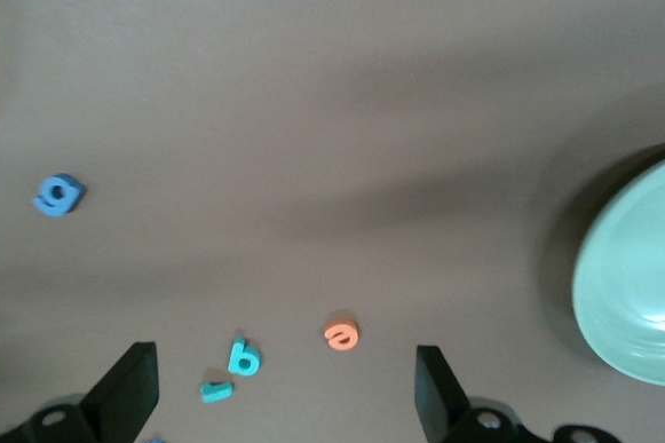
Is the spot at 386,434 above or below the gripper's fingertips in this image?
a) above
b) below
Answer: b) below
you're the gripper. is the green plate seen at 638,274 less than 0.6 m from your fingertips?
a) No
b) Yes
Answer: b) Yes
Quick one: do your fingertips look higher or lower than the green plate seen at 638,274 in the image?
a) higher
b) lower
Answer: b) lower
